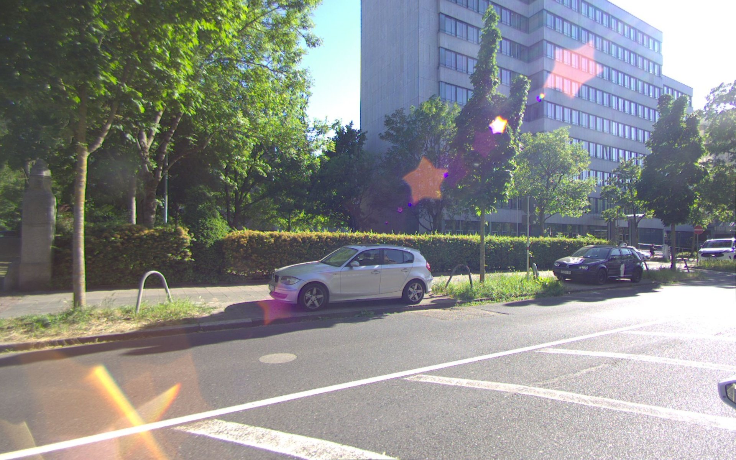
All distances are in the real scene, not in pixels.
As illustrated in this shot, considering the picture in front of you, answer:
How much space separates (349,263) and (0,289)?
30.4 ft

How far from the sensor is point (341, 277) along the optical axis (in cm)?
857

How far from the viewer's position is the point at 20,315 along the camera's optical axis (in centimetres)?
748

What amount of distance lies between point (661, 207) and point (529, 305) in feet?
46.0

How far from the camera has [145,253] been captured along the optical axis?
35.1 feet

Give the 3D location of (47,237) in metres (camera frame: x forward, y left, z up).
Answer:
(9.67, 8.29, -0.10)

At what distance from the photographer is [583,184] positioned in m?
31.4

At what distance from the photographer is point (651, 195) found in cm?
1813

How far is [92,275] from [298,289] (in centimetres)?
626

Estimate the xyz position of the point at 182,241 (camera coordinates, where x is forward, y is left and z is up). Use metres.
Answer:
(11.22, 5.60, -0.25)

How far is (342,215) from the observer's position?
155ft

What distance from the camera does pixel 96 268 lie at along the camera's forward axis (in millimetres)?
10180

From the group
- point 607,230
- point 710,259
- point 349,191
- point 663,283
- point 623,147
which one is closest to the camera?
point 663,283

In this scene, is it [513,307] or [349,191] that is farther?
[349,191]

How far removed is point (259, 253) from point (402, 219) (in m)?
32.2

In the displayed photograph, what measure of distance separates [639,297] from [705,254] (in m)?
23.2

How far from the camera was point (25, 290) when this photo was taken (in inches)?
370

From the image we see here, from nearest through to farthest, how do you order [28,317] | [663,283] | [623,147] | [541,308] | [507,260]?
[28,317]
[541,308]
[663,283]
[507,260]
[623,147]

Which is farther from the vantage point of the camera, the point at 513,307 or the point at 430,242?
the point at 430,242

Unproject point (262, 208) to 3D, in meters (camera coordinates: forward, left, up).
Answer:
(49.79, 14.29, 3.06)

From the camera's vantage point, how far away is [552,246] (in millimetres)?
20340

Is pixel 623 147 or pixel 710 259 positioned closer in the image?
pixel 710 259

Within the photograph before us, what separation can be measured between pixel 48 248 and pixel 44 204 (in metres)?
1.06
